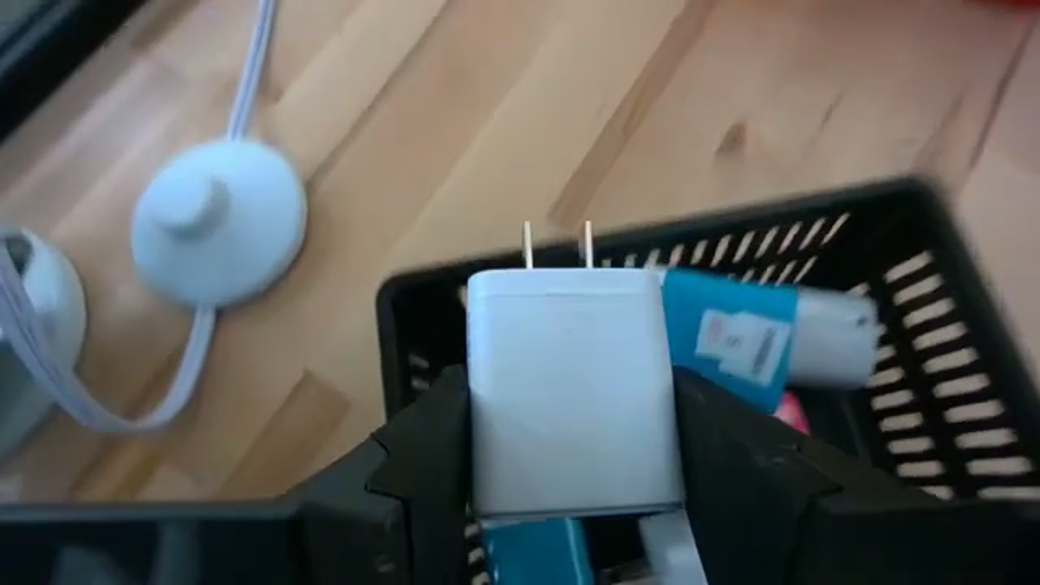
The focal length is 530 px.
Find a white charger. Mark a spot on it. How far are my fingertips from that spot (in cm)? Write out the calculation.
Where the fingertips would meet: pixel (573, 389), depth ≈ 11.0 cm
White charger: pixel (572, 397), depth ≈ 9.1 cm
Ahead = object depth - fingertip depth = 9.1 - 11.0 = -1.9 cm
Right of the fingertips ≈ -0.2 cm
Down from the fingertips ≈ -0.2 cm
Straight-line distance = √(ahead² + right² + down²) = √((-1.9)² + (-0.2)² + (-0.2)²) = 1.9 cm
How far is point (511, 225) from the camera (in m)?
0.202
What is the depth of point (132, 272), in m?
0.205
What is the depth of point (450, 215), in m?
0.205
